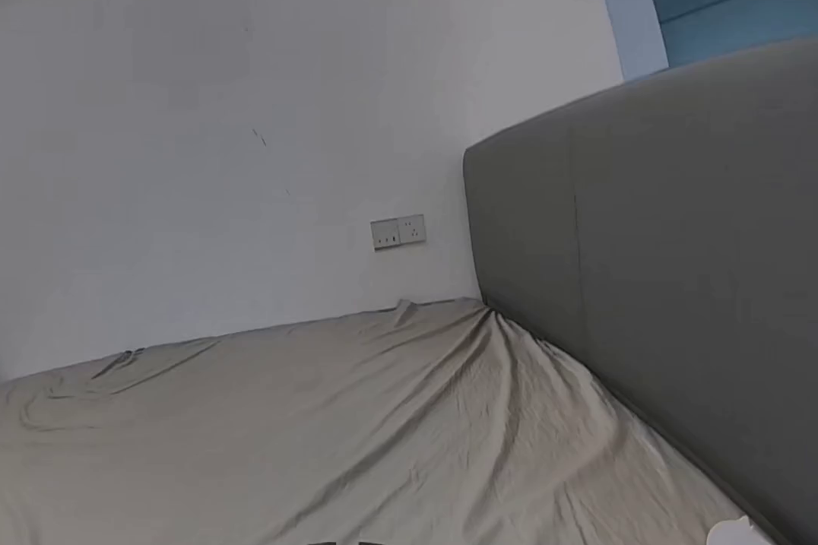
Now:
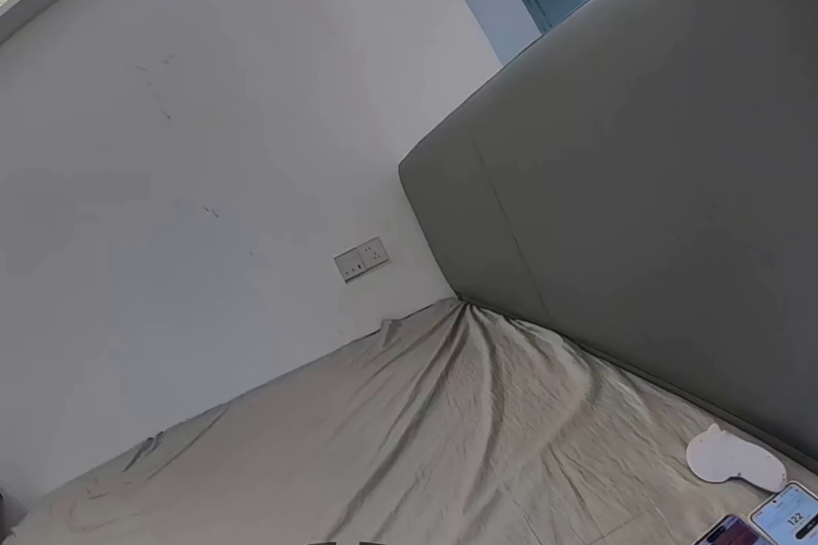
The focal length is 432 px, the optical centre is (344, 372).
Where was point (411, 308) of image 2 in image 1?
[433, 297]
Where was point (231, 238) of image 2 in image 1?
[272, 171]
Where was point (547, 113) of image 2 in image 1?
[668, 141]
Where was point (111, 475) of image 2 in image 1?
[78, 379]
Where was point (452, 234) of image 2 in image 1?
[503, 235]
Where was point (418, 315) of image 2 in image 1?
[439, 305]
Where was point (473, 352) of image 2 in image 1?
[492, 360]
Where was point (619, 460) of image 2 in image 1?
[635, 523]
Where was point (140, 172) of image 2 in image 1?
[198, 78]
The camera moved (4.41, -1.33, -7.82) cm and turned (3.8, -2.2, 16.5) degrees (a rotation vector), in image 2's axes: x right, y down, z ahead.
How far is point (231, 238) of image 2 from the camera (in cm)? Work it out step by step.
Same point in image 1: (272, 171)
Lens distortion: too large to triangulate
Depth ≈ 143.2 cm
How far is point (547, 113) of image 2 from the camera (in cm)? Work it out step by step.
Same point in image 1: (668, 141)
Lens distortion: too large to triangulate
Depth ≈ 45.3 cm
